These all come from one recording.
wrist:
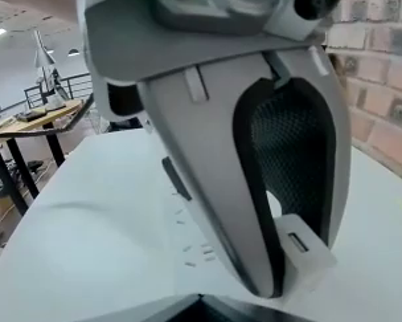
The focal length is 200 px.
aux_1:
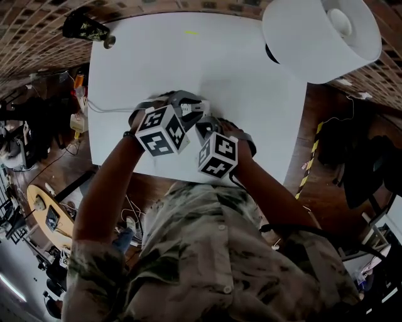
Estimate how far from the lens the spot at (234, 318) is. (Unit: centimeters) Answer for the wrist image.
about 5.5 centimetres

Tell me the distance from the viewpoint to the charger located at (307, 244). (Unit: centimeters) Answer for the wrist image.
about 9.5 centimetres

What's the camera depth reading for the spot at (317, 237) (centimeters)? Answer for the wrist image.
about 9.7 centimetres

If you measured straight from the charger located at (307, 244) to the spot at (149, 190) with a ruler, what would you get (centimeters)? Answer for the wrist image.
about 19.9 centimetres

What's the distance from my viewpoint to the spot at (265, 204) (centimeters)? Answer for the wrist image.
about 9.2 centimetres

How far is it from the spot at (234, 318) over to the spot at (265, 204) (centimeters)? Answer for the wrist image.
about 5.3 centimetres

